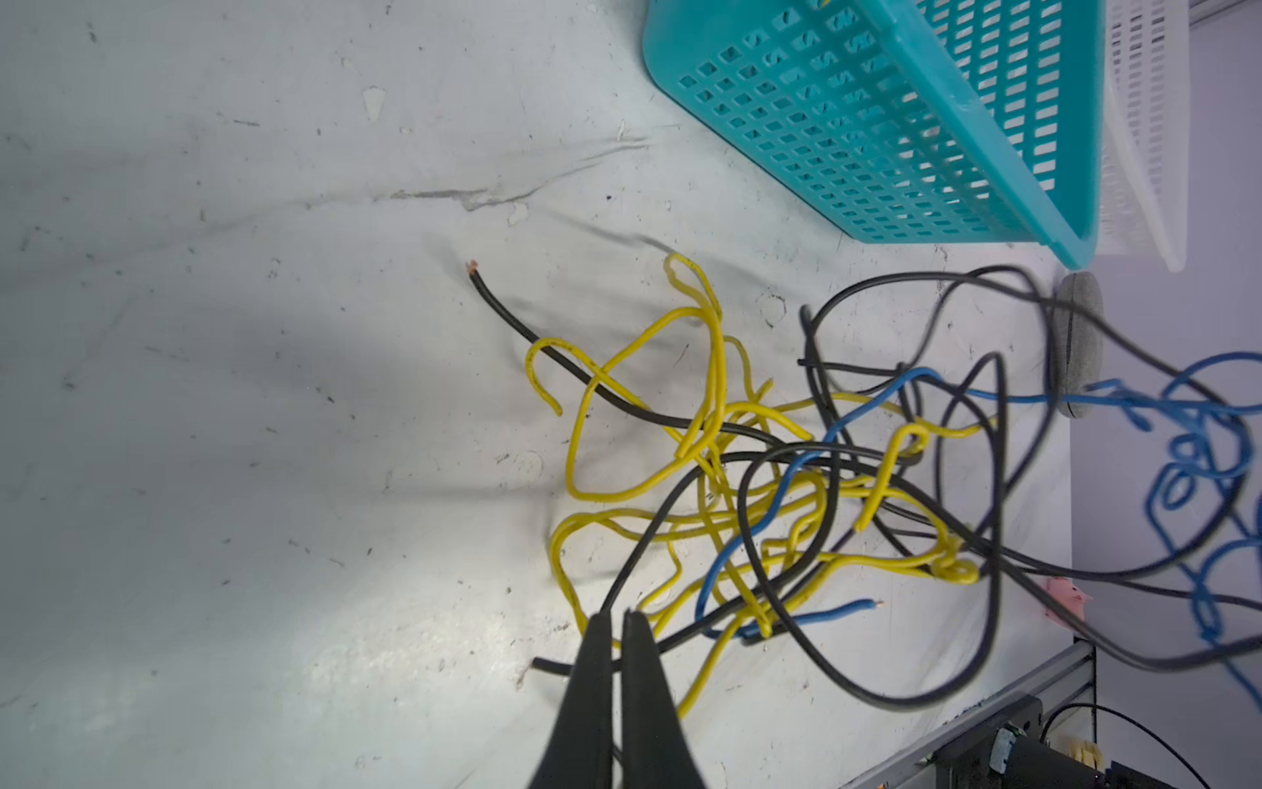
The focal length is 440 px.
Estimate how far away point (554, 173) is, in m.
0.181
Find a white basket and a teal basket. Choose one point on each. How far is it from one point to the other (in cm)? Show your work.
White basket: pixel (1145, 37), depth: about 43.4 cm
Teal basket: pixel (944, 157), depth: about 18.3 cm
Difference in the image plane: about 44.7 cm
Depth difference = 43.4 - 18.3 = 25.1 cm
Distance = sqrt(difference in the image plane^2 + depth difference^2) = sqrt(44.7^2 + 25.1^2) = 51.3 cm
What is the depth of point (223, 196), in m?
0.126
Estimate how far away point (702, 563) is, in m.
0.215
